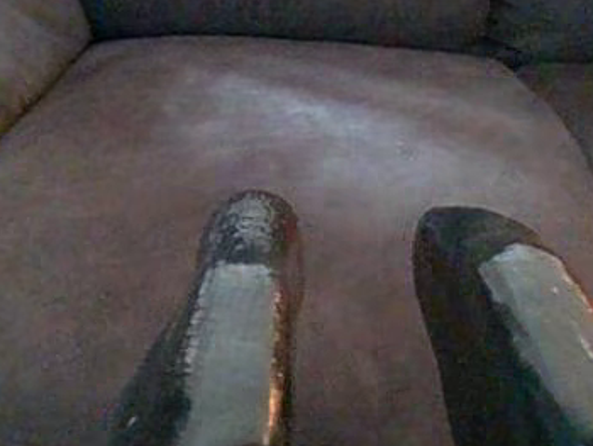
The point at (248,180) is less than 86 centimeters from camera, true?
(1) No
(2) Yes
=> 2
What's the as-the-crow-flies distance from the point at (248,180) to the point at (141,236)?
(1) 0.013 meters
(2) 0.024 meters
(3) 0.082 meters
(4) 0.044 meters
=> 3
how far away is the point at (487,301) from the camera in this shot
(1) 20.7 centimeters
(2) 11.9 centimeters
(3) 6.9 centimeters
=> 3
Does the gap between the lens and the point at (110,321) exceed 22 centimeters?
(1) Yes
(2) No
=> 1
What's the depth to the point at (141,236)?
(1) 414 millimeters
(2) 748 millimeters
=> 1
